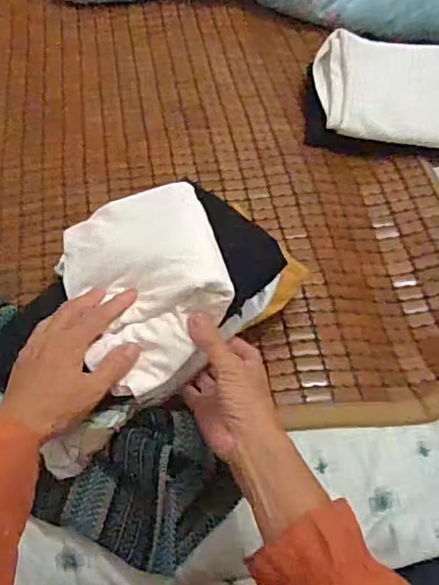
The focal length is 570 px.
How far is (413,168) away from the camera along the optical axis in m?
0.761

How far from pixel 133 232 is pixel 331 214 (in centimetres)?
29.4

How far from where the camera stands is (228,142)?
2.515ft

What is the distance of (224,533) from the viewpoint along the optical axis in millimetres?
527

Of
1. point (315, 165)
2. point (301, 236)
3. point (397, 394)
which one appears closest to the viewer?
point (397, 394)

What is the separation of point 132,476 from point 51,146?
0.467 m

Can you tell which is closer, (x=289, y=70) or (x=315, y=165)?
(x=315, y=165)

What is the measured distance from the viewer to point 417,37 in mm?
933

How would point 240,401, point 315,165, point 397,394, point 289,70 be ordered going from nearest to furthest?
point 240,401 → point 397,394 → point 315,165 → point 289,70

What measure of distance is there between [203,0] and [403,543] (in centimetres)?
89.1

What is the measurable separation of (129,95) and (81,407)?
21.80 inches

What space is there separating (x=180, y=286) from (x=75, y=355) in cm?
10.0

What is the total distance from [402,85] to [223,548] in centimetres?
60.1

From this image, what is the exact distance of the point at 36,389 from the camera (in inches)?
16.14

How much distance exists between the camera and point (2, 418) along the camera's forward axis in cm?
38.1

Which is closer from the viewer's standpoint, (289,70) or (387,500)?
(387,500)

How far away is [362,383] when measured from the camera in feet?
1.916

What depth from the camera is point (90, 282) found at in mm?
511

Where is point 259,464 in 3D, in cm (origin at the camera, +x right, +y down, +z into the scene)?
(2.7, 12.6, 42.6)

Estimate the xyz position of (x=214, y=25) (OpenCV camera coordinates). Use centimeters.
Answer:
(-1.3, -43.7, 95.9)

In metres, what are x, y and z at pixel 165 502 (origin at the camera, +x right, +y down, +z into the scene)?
(-0.047, 0.177, 0.474)

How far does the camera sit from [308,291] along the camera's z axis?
24.98 inches

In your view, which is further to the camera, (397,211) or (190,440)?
(397,211)
